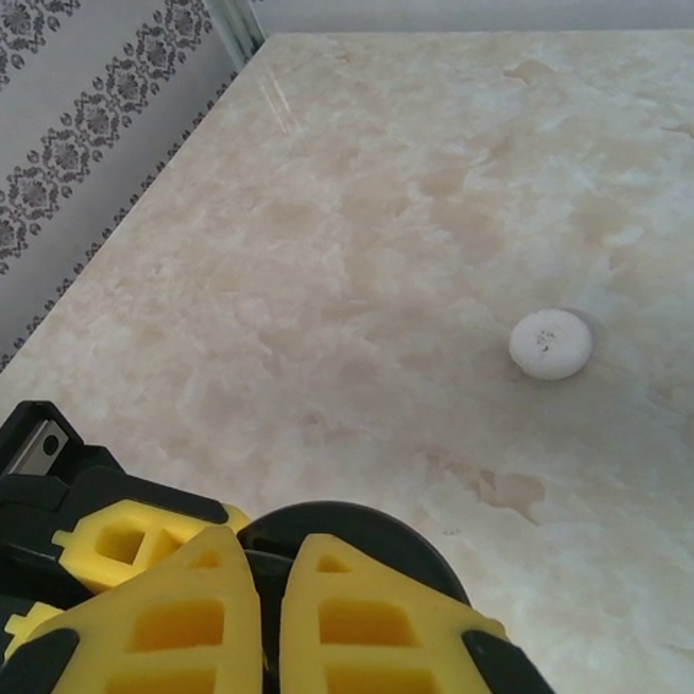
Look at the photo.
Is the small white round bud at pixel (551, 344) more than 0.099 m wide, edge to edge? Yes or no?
No.
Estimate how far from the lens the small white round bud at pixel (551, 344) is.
36.4 cm.
